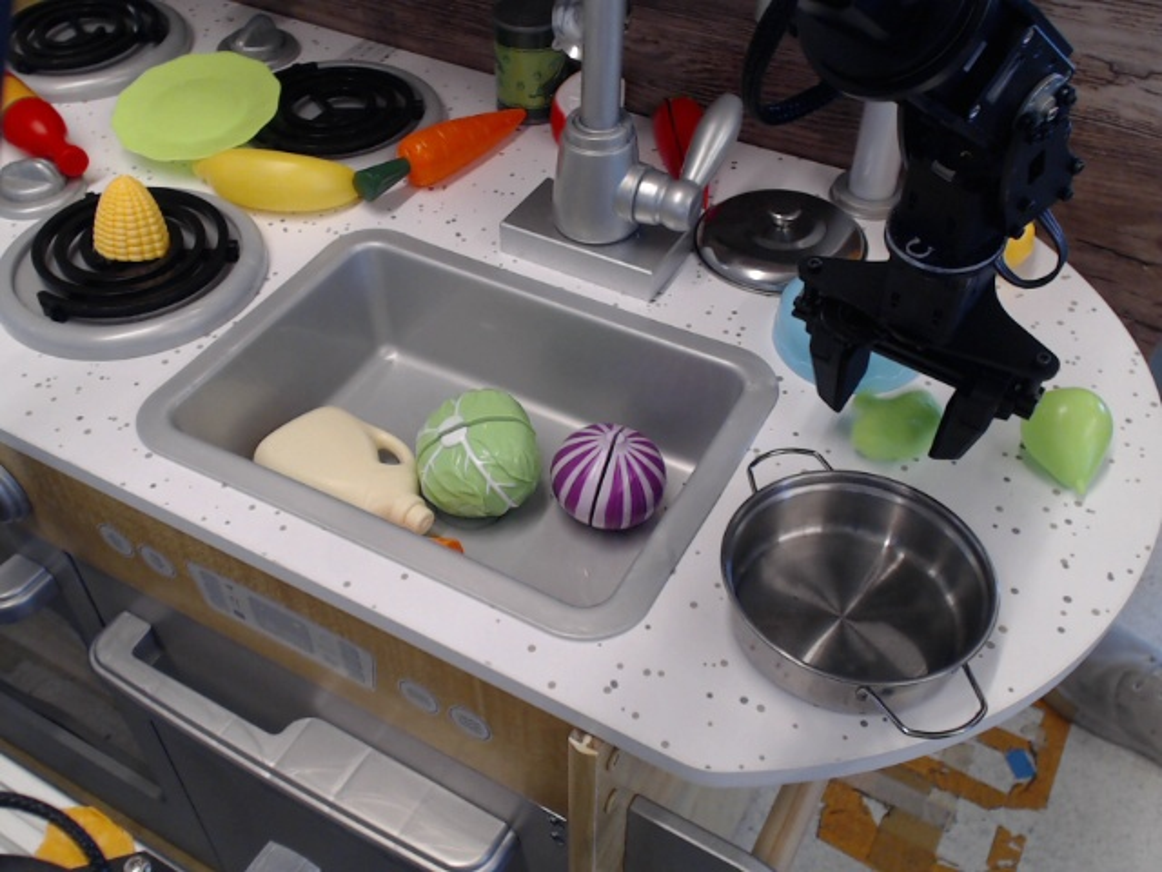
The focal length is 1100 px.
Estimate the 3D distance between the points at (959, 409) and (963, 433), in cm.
1.4
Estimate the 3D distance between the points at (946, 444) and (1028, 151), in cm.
14.8
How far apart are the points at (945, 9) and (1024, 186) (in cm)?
10.5
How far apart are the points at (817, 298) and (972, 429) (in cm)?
7.9
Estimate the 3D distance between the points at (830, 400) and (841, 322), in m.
0.045
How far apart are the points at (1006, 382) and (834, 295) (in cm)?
7.1
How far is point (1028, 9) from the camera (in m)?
0.282
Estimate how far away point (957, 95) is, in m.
0.298
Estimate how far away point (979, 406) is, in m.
0.411
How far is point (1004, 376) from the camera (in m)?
0.408
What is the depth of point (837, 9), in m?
0.233
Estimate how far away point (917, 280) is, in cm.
38.7
